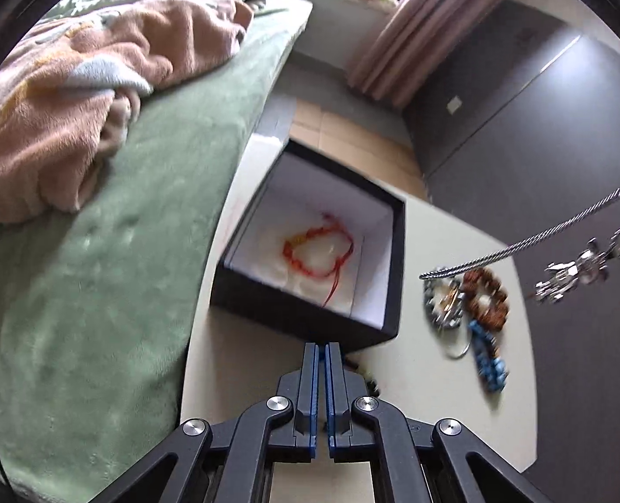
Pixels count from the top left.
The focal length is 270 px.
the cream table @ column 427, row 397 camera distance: 196 mm.
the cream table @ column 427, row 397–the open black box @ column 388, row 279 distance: 120 mm.
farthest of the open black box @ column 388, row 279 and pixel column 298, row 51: Pixel column 298, row 51.
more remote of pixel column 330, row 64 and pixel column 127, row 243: Pixel column 330, row 64.
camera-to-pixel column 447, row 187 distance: 1057 mm.
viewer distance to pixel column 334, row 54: 1320 mm.
